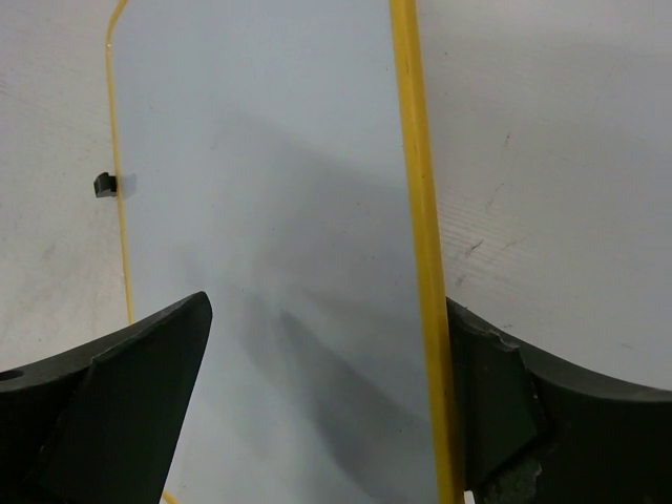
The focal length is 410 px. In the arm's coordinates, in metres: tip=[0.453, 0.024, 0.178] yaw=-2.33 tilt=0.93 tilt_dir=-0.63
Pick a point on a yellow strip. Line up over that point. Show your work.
Yellow strip: at (404, 20)
Spot straight below the gripper: (320, 303)
Error right in the picture ≈ 0.031 m
Error up in the picture ≈ 0.085 m
Picture right, in the arm's axes = (cos(yaw), sin(yaw)) = (cos(-2.33), sin(-2.33)) = (-0.688, -0.725)
Picture up, in the arm's axes = (-sin(yaw), cos(yaw)) = (0.725, -0.688)
Move = error right * picture right + error up * picture up = 0.031 * (-0.688, -0.725) + 0.085 * (0.725, -0.688) = (0.040, -0.081) m
Goal = tip + move = (0.453, 0.024) + (0.040, -0.081) = (0.493, -0.057) m
Distance to move = sqrt(0.040^2 + (-0.081)^2) = 0.090 m
Already lined up (within 0.02 m)? 0.090 >= 0.02, so no
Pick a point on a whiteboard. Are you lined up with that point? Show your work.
Whiteboard: at (263, 165)
Spot straight below the gripper: (320, 303)
Error right in the picture ≈ -0.029 m
Error up in the picture ≈ 0.057 m
Picture right, in the arm's axes = (cos(yaw), sin(yaw)) = (cos(-2.33), sin(-2.33)) = (-0.688, -0.725)
Picture up, in the arm's axes = (-sin(yaw), cos(yaw)) = (0.725, -0.688)
Move = error right * picture right + error up * picture up = -0.029 * (-0.688, -0.725) + 0.057 * (0.725, -0.688) = (0.061, -0.018) m
Goal = tip + move = (0.453, 0.024) + (0.061, -0.018) = (0.514, 0.006) m
Distance to move = sqrt(0.061^2 + (-0.018)^2) = 0.064 m
Lined up (within 0.02 m)? 0.064 >= 0.02, so no
